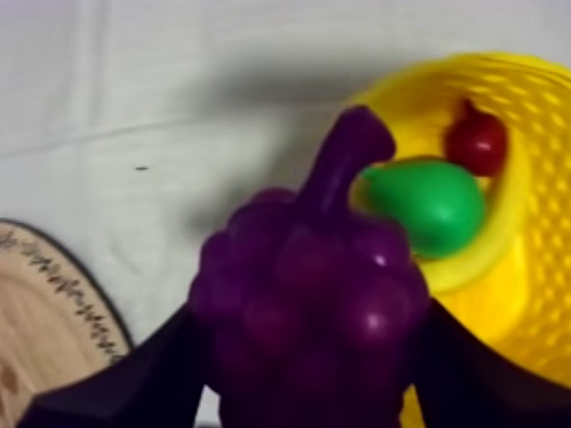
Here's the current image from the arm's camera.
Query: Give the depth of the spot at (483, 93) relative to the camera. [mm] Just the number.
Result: 264
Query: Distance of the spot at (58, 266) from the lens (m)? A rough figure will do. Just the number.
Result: 0.34
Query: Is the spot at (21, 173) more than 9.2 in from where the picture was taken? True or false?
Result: True
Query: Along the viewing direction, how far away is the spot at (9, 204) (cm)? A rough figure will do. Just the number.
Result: 36
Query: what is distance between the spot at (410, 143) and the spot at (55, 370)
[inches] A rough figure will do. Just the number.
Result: 14
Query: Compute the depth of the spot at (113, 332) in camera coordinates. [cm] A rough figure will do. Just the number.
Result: 34
